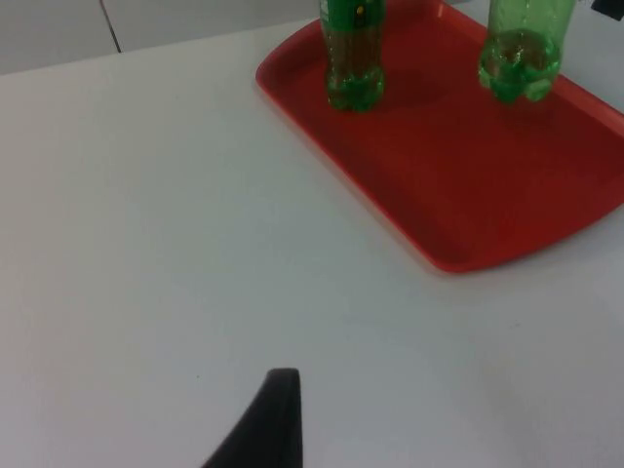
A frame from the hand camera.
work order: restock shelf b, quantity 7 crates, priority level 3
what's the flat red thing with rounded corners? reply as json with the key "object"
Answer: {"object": "tray"}
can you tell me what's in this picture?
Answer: two green bottles, only partly in view, are standing on a red tray on a white table, with dark gripper parts at the edges of the shot.
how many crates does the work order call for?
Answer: the work order calls for 7 crates.
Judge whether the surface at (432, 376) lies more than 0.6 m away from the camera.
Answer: no
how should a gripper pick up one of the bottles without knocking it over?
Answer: grip it gently around the sides
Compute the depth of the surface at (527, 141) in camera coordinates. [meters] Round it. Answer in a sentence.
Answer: The surface at (527, 141) sits 0.57 m from the camera.
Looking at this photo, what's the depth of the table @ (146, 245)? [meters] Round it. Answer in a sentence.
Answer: Measured from the camera, the table @ (146, 245) is 0.52 m away.
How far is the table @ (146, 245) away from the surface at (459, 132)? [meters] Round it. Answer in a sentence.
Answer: The distance of the table @ (146, 245) from the surface at (459, 132) is about 0.32 m.
